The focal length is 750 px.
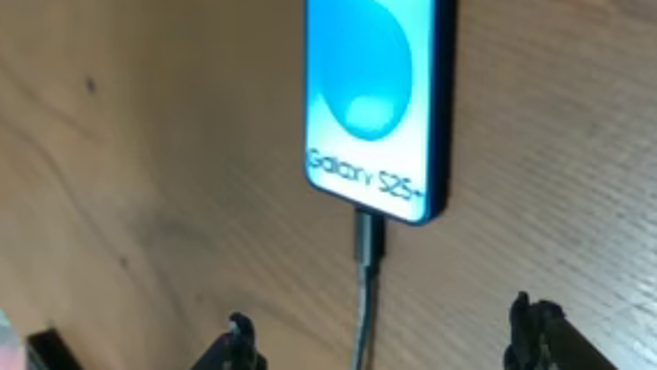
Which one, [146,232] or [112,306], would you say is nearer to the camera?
[146,232]

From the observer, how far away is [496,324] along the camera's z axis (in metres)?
0.27

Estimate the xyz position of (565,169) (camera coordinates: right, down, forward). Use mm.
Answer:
(76, -5, 237)

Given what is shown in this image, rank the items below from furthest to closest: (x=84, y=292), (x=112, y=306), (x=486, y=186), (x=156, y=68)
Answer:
(x=84, y=292), (x=112, y=306), (x=156, y=68), (x=486, y=186)

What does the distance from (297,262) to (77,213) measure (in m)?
0.27

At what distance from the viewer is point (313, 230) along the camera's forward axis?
0.35 metres

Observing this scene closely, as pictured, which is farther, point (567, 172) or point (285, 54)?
point (285, 54)

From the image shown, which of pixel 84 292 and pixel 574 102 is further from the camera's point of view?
pixel 84 292

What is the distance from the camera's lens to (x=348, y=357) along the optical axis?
0.34 m

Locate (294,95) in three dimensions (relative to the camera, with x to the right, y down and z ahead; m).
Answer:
(-0.015, -0.041, 0.339)

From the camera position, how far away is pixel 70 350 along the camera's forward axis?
0.62 meters

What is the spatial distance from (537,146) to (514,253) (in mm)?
40

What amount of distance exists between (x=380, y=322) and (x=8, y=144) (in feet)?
1.52

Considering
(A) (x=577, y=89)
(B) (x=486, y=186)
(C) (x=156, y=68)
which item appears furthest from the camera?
(C) (x=156, y=68)

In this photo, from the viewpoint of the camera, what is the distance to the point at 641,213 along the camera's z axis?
219 millimetres

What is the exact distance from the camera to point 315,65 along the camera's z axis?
31.2 centimetres

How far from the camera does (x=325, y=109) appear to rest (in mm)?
313

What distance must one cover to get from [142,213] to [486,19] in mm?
296

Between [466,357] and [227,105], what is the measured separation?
0.18 metres

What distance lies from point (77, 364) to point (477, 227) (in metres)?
0.44

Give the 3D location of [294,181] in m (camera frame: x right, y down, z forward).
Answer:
(-0.015, -0.002, 0.350)

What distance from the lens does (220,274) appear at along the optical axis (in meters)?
0.42

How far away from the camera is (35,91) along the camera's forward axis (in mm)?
593
